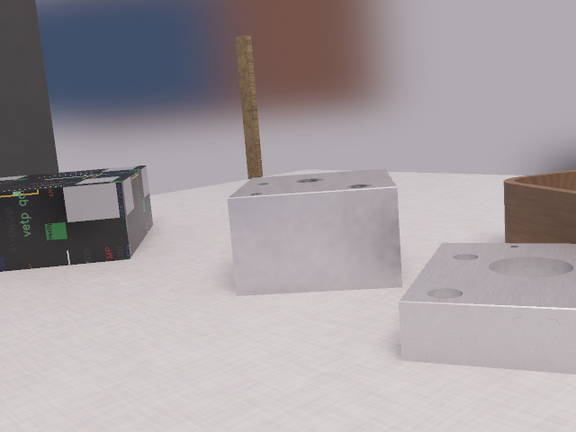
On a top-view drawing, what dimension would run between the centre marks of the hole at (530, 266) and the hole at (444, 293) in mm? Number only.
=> 60
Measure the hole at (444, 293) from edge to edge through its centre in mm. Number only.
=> 16
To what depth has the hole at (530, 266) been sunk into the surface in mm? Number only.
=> 10
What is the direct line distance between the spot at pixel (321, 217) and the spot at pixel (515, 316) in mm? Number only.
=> 155
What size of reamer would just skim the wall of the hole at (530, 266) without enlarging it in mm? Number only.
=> 40
